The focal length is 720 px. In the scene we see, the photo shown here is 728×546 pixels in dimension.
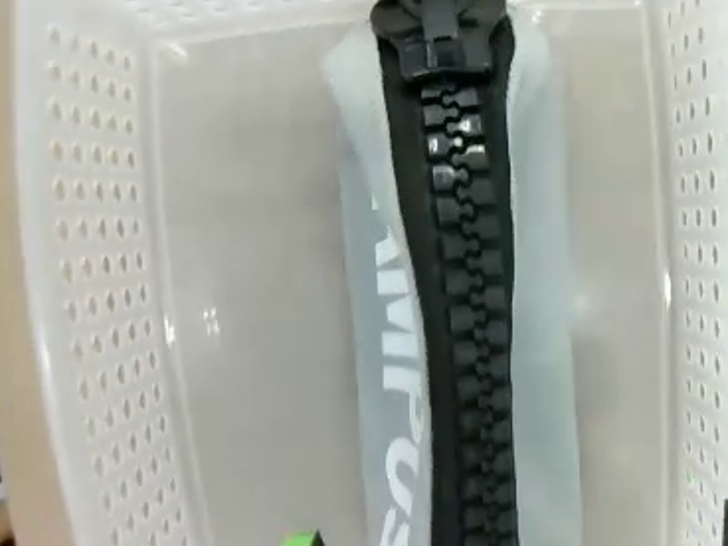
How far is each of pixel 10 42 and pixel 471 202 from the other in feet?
0.710

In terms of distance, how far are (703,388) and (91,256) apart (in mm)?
209

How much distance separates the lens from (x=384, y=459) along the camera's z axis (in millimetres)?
258

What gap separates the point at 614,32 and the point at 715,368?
12.5cm

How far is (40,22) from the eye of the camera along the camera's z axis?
0.620 ft

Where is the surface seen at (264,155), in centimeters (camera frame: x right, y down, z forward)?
(-3.6, -4.2, 25.4)

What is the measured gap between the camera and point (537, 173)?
23.6cm

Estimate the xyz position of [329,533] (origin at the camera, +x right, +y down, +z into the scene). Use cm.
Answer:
(-1.5, 9.9, 26.2)

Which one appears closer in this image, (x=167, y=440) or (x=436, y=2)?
(x=436, y=2)

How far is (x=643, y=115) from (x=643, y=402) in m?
0.106

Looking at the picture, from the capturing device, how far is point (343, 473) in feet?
0.854

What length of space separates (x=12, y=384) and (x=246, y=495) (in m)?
0.109

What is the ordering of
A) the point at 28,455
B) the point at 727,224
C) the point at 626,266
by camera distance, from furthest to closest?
the point at 28,455 > the point at 626,266 > the point at 727,224

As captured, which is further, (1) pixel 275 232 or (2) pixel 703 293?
(1) pixel 275 232

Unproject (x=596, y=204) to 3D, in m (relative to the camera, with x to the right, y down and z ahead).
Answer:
(0.082, -0.025, 0.245)

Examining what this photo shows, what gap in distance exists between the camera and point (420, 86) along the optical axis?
0.538 ft

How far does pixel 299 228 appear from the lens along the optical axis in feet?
0.836

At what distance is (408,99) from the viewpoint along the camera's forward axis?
0.164 metres

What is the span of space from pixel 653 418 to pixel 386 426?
0.101m

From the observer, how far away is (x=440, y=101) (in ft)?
0.528

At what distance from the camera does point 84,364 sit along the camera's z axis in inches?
8.18

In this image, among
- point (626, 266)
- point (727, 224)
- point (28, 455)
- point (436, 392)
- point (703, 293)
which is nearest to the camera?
point (436, 392)

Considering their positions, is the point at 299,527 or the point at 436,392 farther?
the point at 299,527
